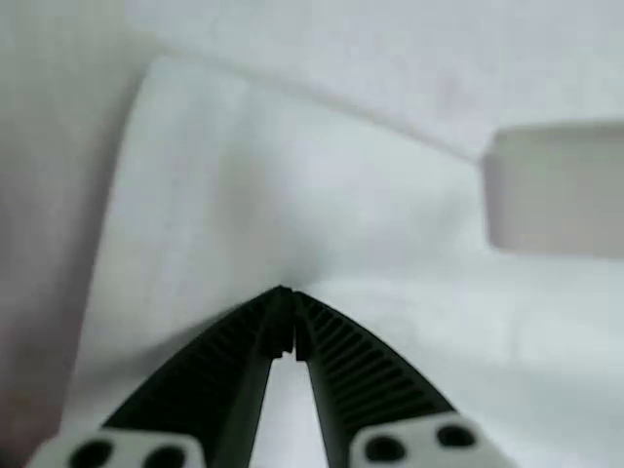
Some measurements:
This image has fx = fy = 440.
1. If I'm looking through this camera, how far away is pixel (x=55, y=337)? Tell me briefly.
About 5.0 in from the camera.
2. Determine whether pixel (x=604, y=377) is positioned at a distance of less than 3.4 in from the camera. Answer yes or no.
no
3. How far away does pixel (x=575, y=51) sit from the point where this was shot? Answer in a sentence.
It's about 4.0 in away.
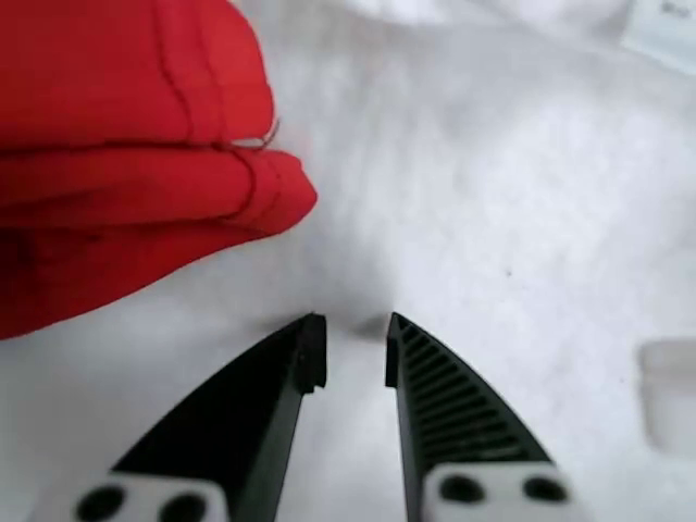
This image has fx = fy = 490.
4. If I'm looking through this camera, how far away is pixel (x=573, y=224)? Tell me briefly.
About 4.6 in from the camera.
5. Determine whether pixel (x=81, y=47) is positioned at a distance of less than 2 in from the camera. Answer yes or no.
no
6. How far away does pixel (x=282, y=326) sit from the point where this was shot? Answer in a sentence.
It's about 5.1 in away.
